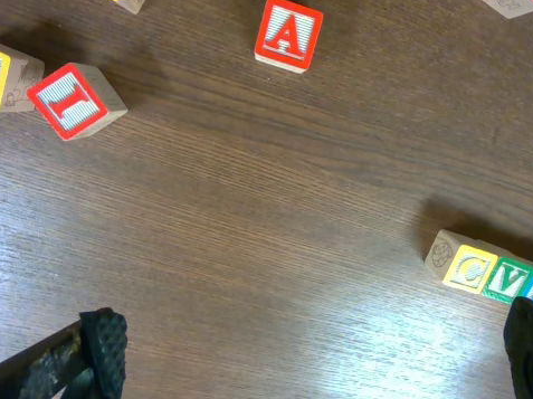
forward end effector travel left to the red-framed block located at (289, 28) (millimetres): 138
offset from gripper axis to the red-framed block located at (289, 28) (millimetres): left 7, up 69
